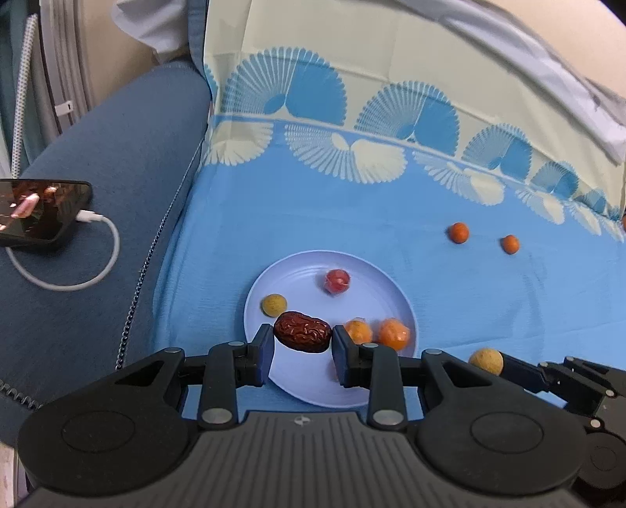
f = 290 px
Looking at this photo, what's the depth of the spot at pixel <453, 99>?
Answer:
approximately 54.7 centimetres
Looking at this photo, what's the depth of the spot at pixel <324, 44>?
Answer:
approximately 47.2 centimetres
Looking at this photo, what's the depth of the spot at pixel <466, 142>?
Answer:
approximately 61.7 centimetres
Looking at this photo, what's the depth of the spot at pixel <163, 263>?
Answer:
approximately 34.3 centimetres
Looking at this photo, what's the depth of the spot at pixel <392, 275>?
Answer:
approximately 40.1 centimetres
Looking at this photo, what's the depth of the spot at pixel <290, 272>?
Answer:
approximately 35.7 centimetres
